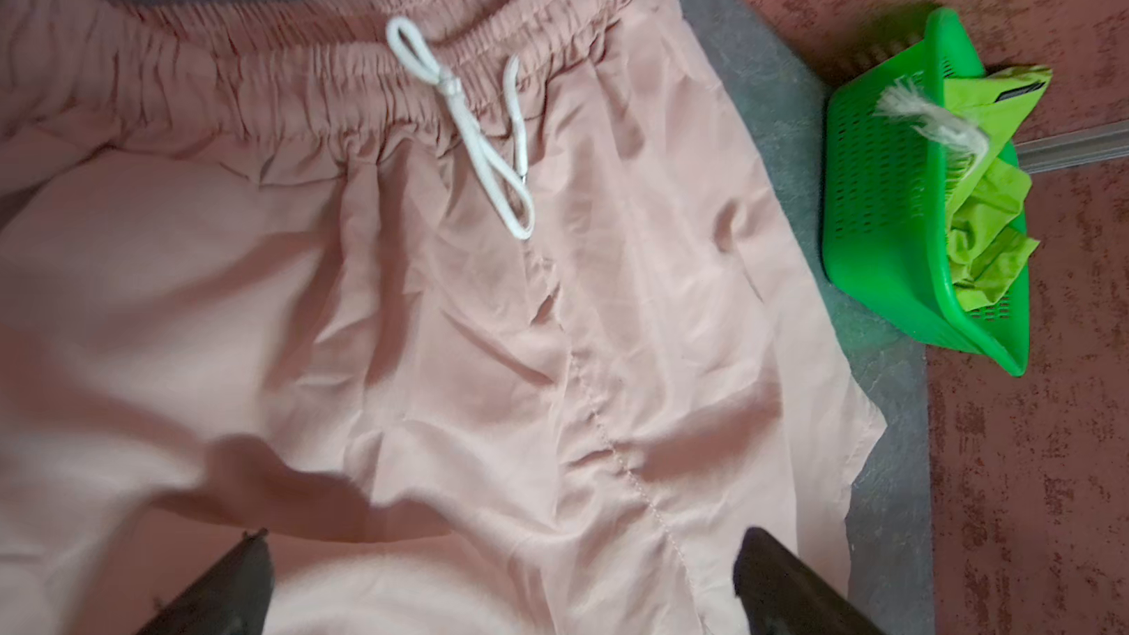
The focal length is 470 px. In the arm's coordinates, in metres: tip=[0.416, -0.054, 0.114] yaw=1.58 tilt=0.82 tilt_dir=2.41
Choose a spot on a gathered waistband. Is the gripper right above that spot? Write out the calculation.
Gathered waistband: at (256, 70)
Going straight down, the gripper lands at: (343, 463)
Offset right in the picture ≈ -0.033 m
Offset up in the picture ≈ 0.133 m
Picture right, in the arm's axes = (cos(yaw), sin(yaw)) = (cos(1.58), sin(1.58)) = (-0.009, 1.000)
Picture up, in the arm's axes = (-sin(yaw), cos(yaw)) = (-1.000, -0.009)
Move = offset right × picture right + offset up × picture up = -0.033 × (-0.009, 1.000) + 0.133 × (-1.000, -0.009) = (-0.133, -0.034) m
Target = tip + move = (0.416, -0.054) + (-0.133, -0.034) = (0.283, -0.088) m
Distance to move = √((-0.133)² + (-0.034)²) = 0.137 m
Lined up (within 0.02 m)? 0.137 ≥ 0.02, so no
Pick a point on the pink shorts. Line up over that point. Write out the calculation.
Pink shorts: at (219, 319)
Going straight down, the gripper lands at: (343, 463)
Offset right in the picture ≈ -0.041 m
Offset up in the picture ≈ 0.048 m
Picture right, in the arm's axes = (cos(yaw), sin(yaw)) = (cos(1.58), sin(1.58)) = (-0.009, 1.000)
Picture up, in the arm's axes = (-sin(yaw), cos(yaw)) = (-1.000, -0.009)
Move = offset right × picture right + offset up × picture up = -0.041 × (-0.009, 1.000) + 0.048 × (-1.000, -0.009) = (-0.048, -0.041) m
Target = tip + move = (0.416, -0.054) + (-0.048, -0.041) = (0.368, -0.095) m
Distance to move = √((-0.048)² + (-0.041)²) = 0.063 m
Lined up already (within 0.02 m)? 0.063 ≥ 0.02, so no
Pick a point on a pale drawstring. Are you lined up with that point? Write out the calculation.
Pale drawstring: at (409, 49)
Going straight down, the gripper lands at: (343, 463)
Offset right in the picture ≈ 0.023 m
Offset up in the picture ≈ 0.157 m
Picture right, in the arm's axes = (cos(yaw), sin(yaw)) = (cos(1.58), sin(1.58)) = (-0.009, 1.000)
Picture up, in the arm's axes = (-sin(yaw), cos(yaw)) = (-1.000, -0.009)
Move = offset right × picture right + offset up × picture up = 0.023 × (-0.009, 1.000) + 0.157 × (-1.000, -0.009) = (-0.157, 0.022) m
Target = tip + move = (0.416, -0.054) + (-0.157, 0.022) = (0.259, -0.032) m
Distance to move = √((-0.157)² + 0.022²) = 0.159 m
Lined up (within 0.02 m)? 0.159 ≥ 0.02, so no
